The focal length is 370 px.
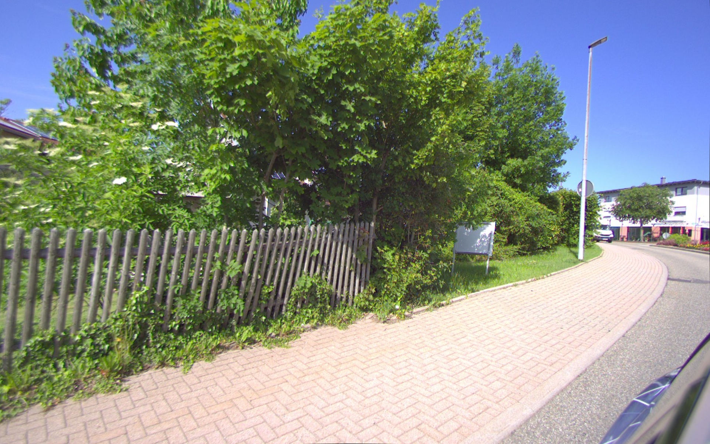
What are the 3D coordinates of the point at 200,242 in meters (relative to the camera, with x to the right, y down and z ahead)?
(-1.47, 0.24, 3.61)

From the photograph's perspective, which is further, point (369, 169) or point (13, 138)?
point (369, 169)

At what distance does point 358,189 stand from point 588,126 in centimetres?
1164

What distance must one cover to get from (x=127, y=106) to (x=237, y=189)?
172 centimetres

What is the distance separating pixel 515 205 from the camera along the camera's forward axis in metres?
12.7

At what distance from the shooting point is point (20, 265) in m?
3.34

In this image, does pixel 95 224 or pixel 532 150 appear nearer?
pixel 95 224

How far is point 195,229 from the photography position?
13.9ft

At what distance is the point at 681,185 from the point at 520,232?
61.3 m

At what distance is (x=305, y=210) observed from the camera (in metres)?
6.29

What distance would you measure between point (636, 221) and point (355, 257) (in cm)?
6561

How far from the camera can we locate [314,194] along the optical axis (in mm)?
4705

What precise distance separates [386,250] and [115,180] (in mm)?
3598

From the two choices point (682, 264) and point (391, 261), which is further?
point (682, 264)

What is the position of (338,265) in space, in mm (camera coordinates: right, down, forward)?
(-152, 631, 4992)

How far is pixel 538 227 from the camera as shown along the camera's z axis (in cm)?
1321

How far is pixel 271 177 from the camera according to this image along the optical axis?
4.84m

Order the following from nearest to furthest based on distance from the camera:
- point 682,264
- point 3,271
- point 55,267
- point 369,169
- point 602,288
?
1. point 55,267
2. point 3,271
3. point 369,169
4. point 602,288
5. point 682,264

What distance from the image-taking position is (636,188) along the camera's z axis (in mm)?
52342

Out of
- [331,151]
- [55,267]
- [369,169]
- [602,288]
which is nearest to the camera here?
[55,267]

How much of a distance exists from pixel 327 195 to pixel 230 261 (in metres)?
1.51

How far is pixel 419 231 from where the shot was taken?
610 centimetres

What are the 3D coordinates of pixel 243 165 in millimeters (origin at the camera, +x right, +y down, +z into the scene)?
(-1134, -532, 3902)
